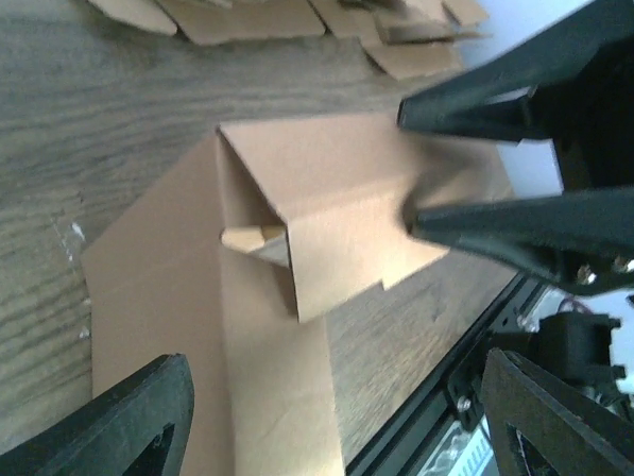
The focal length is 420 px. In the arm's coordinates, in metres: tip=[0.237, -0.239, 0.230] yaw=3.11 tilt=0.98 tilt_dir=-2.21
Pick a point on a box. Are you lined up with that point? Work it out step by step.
Box: at (172, 290)
Going straight down, the gripper lands at: (259, 374)
Error right in the image ≈ -0.014 m
Error up in the image ≈ 0.029 m
Image right, in the arm's axes = (cos(yaw), sin(yaw)) = (cos(3.11), sin(3.11)) = (-1.000, 0.032)
Image up, in the arm's axes = (-sin(yaw), cos(yaw)) = (-0.032, -1.000)
Move = error right * image right + error up * image up = -0.014 * (-1.000, 0.032) + 0.029 * (-0.032, -1.000) = (0.013, -0.029) m
New position = tip + move = (0.237, -0.239) + (0.013, -0.029) = (0.250, -0.268) m
Length of the move = sqrt(0.013^2 + (-0.029)^2) = 0.032 m
Lined up (within 0.02 m)? 0.032 >= 0.02, so no
